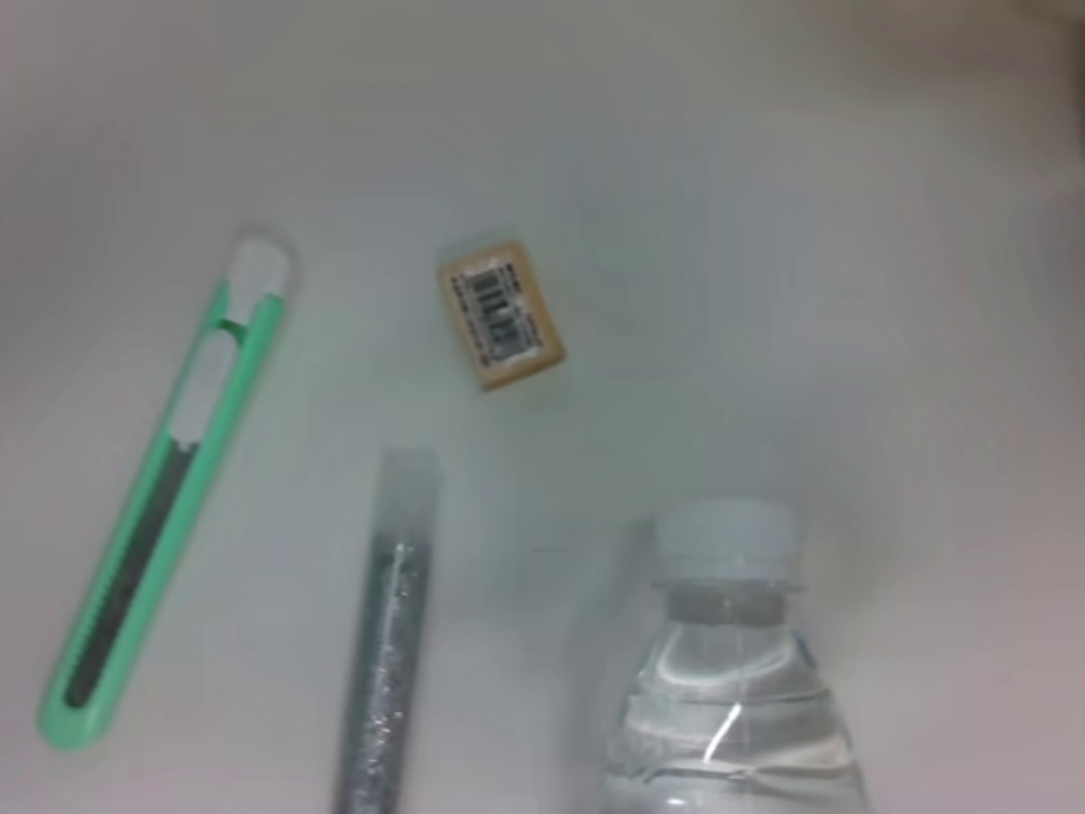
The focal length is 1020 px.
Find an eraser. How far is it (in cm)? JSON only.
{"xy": [502, 317], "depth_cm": 24.4}
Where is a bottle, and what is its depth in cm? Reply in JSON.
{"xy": [731, 711], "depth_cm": 22.6}
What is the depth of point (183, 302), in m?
0.26
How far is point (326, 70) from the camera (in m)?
0.26
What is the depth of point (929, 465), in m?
0.25
